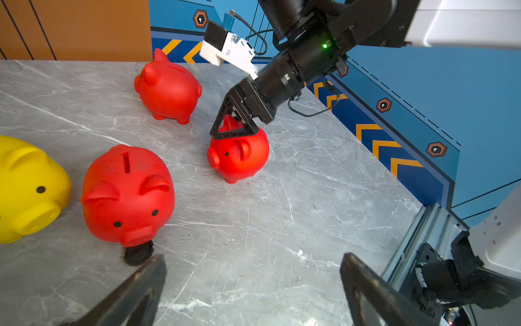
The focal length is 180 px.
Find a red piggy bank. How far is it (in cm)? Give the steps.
Position in the image: (169, 88)
Opposite edges: (152, 112), (185, 68)
Span in pixels = sqrt((185 - 152)**2 + (112 - 68)**2) = 55 px
Real span ~ 10.6 cm
Distance = focal length * real span / span in pixels = 180 * 10.6 / 55 = 34.7 cm
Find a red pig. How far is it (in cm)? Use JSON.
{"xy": [127, 197], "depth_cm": 19.8}
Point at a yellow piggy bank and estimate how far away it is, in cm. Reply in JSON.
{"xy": [46, 199], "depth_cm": 20.1}
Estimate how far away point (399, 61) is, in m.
0.576
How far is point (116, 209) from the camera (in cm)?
19.3
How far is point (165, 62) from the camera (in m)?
0.353
